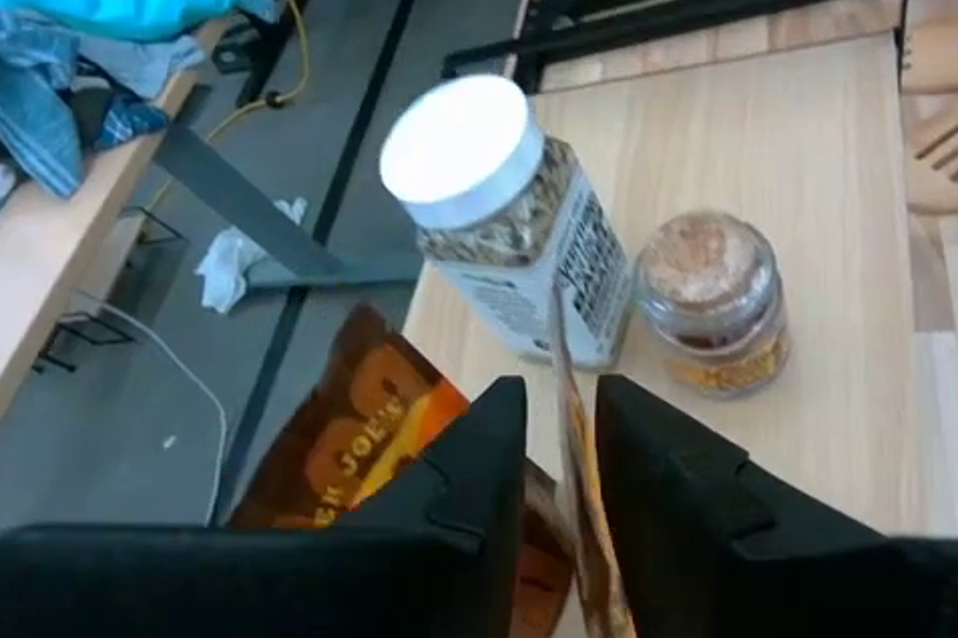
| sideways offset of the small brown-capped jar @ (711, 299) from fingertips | Right by 1.9 in |
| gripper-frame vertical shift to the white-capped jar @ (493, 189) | Up by 1.0 in |
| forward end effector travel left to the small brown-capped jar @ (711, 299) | 2.6 in |
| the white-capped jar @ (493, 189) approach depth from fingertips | 2.5 in |
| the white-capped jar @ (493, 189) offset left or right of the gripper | Left by 0.4 in |
